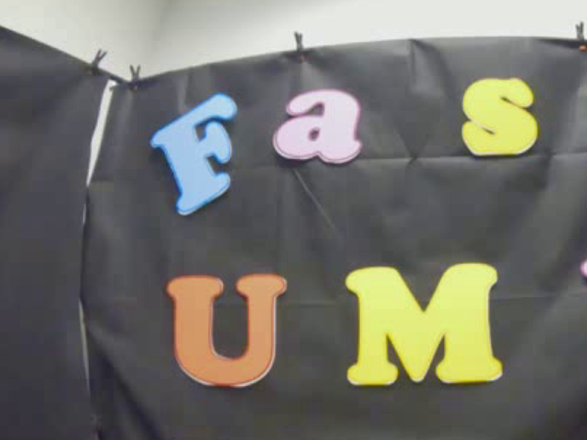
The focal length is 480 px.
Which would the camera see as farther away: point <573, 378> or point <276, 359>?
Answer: Point <276, 359>.
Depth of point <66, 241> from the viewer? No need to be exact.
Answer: Approximately 117cm.
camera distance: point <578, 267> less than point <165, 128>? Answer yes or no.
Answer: Yes.
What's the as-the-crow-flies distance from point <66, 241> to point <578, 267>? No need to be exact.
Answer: Approximately 131cm.
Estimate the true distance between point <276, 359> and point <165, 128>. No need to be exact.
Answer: Approximately 78cm.
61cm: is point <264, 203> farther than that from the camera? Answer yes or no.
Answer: Yes.
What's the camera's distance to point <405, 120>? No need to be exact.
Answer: Approximately 123cm.
